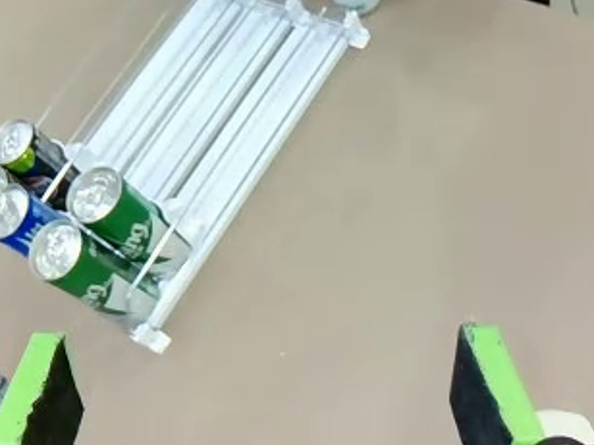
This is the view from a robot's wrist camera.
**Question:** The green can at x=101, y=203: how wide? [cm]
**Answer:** 5.0 centimetres.

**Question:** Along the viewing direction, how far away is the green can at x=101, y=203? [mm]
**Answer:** 543 millimetres.

